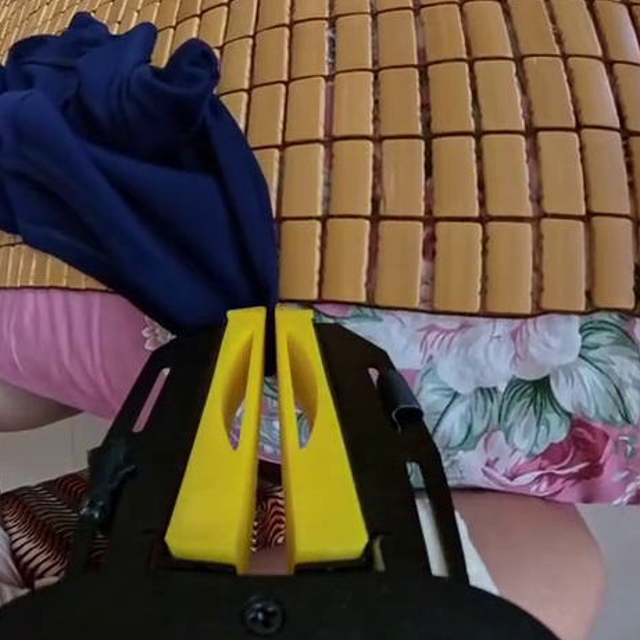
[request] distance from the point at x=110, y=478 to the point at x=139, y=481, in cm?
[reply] 0.6 centimetres
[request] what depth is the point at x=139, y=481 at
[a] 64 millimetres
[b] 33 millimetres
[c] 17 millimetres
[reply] a
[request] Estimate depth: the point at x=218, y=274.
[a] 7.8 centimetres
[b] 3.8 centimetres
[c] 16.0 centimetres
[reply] c
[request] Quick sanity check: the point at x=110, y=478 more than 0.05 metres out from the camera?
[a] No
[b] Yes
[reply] b
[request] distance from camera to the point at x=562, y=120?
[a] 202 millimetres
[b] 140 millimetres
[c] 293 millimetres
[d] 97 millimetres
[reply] b
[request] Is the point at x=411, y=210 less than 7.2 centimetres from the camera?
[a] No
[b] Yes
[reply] a
